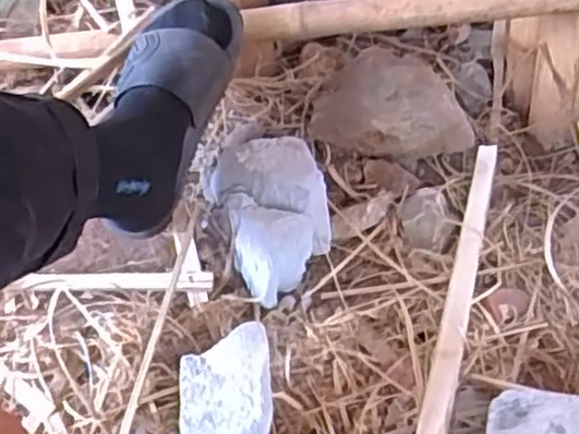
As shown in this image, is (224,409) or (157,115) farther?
(157,115)

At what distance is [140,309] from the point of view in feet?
2.358

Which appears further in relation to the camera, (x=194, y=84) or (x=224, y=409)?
(x=194, y=84)

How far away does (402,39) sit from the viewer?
1.189 metres

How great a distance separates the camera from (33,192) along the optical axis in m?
0.533

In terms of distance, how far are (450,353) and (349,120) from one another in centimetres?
33.7

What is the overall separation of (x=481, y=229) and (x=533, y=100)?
270 mm

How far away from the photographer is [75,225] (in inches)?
24.34

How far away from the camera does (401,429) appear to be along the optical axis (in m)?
0.638

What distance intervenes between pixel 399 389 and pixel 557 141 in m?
0.461

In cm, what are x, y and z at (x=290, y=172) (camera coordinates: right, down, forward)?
(0.1, -4.8, 81.0)

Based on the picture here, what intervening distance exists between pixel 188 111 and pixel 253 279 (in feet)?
0.612

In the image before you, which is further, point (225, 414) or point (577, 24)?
point (577, 24)

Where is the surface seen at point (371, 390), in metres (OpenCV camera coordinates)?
(0.074, 0.156, 0.668)

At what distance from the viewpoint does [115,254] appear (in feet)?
2.746

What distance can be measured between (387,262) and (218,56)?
0.931ft

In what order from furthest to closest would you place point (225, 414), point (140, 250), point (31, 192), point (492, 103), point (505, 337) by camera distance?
1. point (492, 103)
2. point (140, 250)
3. point (505, 337)
4. point (225, 414)
5. point (31, 192)

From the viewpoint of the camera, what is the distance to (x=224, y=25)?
797 mm

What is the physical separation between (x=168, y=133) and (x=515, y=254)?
0.384m

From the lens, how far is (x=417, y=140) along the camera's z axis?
2.883 feet

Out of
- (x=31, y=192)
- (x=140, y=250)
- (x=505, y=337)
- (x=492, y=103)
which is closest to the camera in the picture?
(x=31, y=192)

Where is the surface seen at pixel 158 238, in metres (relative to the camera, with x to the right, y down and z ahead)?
(-0.150, 0.024, 0.858)

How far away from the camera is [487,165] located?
2.880ft
